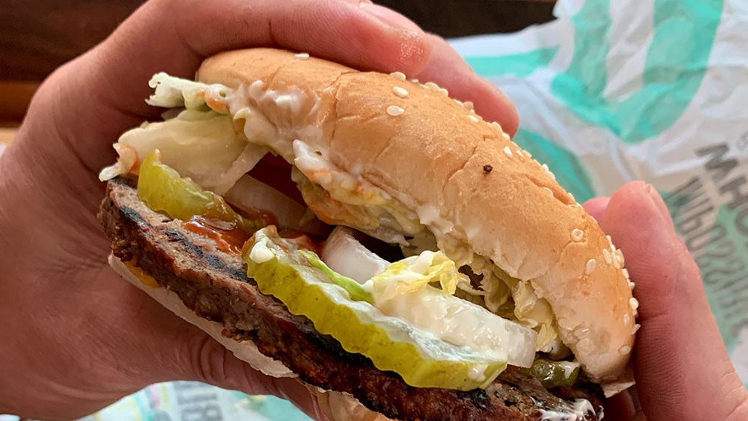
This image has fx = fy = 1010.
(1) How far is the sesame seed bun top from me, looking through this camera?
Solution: 7.9in.
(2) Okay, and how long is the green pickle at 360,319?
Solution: 2.1in.
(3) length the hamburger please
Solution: 4.3in.
